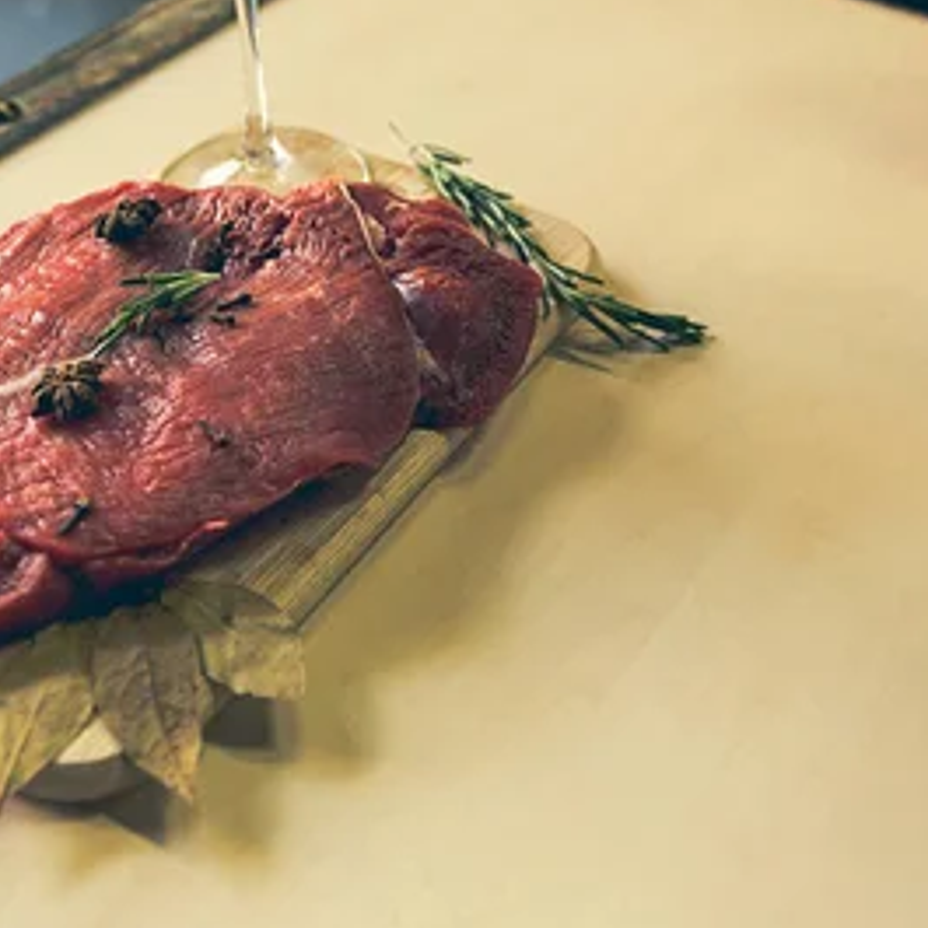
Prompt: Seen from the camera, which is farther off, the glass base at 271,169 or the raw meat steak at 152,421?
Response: the glass base

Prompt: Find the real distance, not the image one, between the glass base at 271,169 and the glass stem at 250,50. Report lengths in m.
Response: 0.043 m

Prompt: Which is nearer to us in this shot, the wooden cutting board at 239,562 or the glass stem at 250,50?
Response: the wooden cutting board

